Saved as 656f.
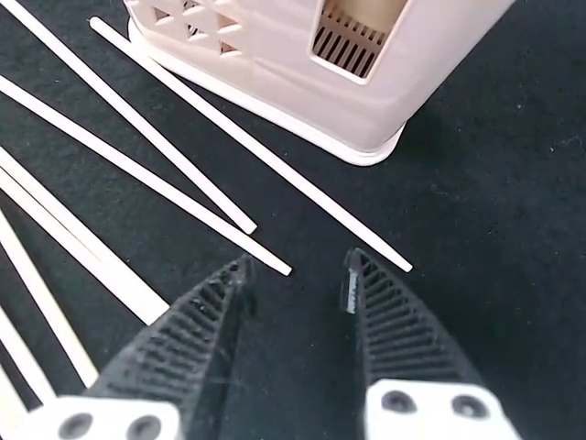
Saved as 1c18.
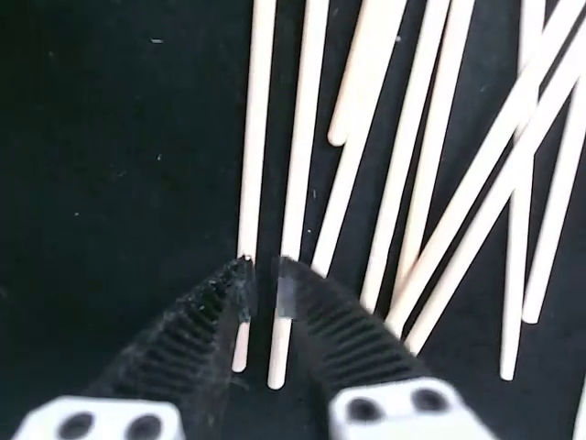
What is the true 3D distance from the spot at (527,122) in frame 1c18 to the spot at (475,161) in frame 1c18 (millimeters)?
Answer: 19 millimeters
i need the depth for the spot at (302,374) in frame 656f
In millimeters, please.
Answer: 171 millimeters
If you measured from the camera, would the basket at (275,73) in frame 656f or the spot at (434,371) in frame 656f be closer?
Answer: The spot at (434,371) in frame 656f
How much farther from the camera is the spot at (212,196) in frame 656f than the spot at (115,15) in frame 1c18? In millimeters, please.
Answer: 76 millimeters
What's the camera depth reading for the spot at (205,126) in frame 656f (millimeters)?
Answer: 194 millimeters
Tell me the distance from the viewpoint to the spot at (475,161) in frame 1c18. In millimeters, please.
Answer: 128 millimeters
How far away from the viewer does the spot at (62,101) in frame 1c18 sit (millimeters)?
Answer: 115 millimeters
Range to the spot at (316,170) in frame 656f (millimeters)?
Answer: 194 millimeters
